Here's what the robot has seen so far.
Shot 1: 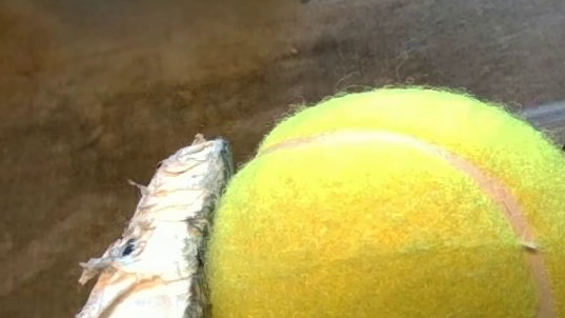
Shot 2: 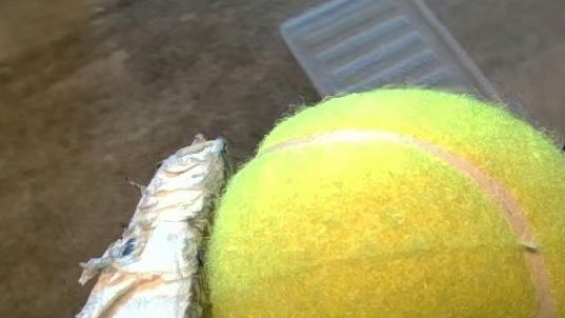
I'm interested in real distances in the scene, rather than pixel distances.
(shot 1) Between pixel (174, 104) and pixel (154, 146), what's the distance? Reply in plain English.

0.066 meters or so.

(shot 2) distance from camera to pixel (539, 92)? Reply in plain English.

That's 0.810 meters.

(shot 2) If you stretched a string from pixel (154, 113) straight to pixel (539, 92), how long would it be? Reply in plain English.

Around 0.478 meters, point to point.

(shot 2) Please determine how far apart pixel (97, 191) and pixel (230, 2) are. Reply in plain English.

The distance is about 0.316 meters.

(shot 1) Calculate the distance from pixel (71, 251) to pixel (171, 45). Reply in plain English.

roughly 0.301 meters

